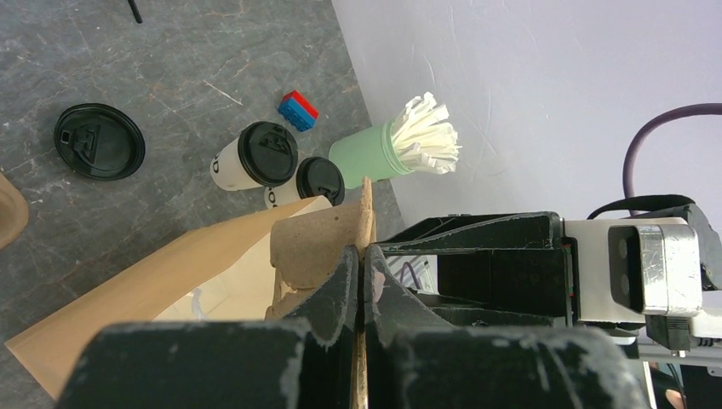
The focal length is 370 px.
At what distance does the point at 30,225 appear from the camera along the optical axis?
0.38m

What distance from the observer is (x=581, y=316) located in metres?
0.21

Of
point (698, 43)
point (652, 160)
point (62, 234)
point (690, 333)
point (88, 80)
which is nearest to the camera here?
point (690, 333)

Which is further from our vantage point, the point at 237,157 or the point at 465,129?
the point at 465,129

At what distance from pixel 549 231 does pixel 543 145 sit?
1.945 ft

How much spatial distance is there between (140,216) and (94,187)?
0.06m

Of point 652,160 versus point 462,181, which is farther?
point 462,181

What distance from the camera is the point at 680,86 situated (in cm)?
59.3

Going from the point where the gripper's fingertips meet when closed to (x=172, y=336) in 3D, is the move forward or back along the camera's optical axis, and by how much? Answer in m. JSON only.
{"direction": "back", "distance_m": 0.116}

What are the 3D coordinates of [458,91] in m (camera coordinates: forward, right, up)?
(0.791, 0.197, 0.245)

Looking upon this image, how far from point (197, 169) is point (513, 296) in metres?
0.47

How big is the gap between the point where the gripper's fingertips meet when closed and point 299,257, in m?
0.06

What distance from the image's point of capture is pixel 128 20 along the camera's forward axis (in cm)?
49.2

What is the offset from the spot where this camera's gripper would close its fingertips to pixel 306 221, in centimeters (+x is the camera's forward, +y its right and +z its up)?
(5.0, -3.1, 1.0)

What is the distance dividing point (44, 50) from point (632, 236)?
1.919 feet

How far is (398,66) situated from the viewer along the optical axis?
2.785 ft

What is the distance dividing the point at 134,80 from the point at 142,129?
67 mm

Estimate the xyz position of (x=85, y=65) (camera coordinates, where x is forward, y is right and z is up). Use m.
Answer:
(0.445, -0.344, 0.172)

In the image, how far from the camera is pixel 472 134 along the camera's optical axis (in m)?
0.80

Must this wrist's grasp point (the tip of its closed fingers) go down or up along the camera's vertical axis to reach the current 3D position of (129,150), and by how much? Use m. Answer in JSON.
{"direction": "up", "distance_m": 0.088}

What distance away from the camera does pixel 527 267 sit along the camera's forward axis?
0.746ft

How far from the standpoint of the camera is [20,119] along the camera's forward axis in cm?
39.0

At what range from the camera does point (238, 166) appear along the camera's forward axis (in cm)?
48.3

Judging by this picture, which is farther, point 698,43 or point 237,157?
point 698,43

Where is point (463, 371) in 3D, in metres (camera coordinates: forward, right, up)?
(0.031, 0.008, -0.014)

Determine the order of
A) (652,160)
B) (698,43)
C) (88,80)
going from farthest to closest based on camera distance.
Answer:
(652,160), (698,43), (88,80)

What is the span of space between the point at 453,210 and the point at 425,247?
66.8cm
